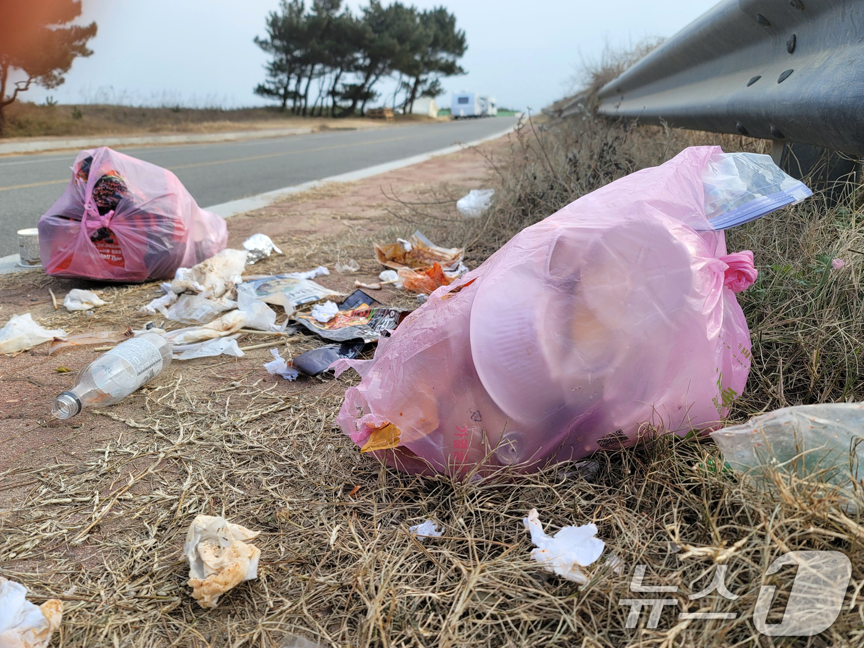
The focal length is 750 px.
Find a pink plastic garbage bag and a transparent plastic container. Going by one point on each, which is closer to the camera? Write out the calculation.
Pink plastic garbage bag: at (569, 334), depth ≈ 70.4 cm
Transparent plastic container: at (115, 374), depth ≈ 97.4 cm
Depths: 70.4 < 97.4
Answer: pink plastic garbage bag
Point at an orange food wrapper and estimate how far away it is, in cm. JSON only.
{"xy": [417, 254], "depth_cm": 154.5}
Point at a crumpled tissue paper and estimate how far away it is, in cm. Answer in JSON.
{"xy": [218, 557], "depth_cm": 65.6}
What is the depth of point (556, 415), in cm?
71.5
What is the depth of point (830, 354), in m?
0.81
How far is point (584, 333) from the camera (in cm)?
70.1
